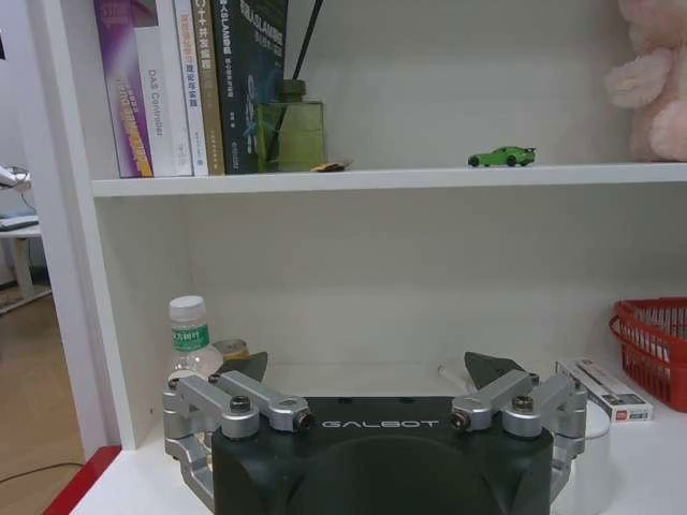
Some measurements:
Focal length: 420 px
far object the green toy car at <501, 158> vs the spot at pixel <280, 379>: the spot at pixel <280, 379>
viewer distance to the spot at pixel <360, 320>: 29.5 inches
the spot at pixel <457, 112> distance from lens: 26.1 inches
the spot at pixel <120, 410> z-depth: 20.9 inches
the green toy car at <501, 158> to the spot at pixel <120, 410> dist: 22.6 inches
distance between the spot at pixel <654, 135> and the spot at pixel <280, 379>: 25.3 inches
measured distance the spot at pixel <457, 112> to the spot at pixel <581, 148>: 8.1 inches
